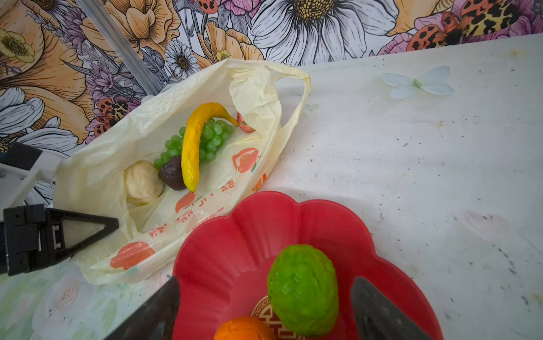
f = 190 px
[request] If someone pokes the right side of the yellow banana at pixel (192, 144) from the camera's perspective, does it slide farther or closer with respect to the green fruit at pixel (303, 291)?
[reply] farther
[request] If both were the same real size, which would look bigger in the photo: the green fruit at pixel (303, 291) or the yellow banana at pixel (192, 144)?
[reply] the green fruit
[request] If the yellow banana at pixel (192, 144) started tipping sideways toward the green fruit at pixel (303, 291), which side of the yellow banana at pixel (192, 144), left or right as the camera sees it, would need a brace?
[reply] right
[request] Leaving out the nearer of the yellow banana at pixel (192, 144) and the green fruit at pixel (303, 291) to the camera, is the green fruit at pixel (303, 291) the one left?
[reply] no
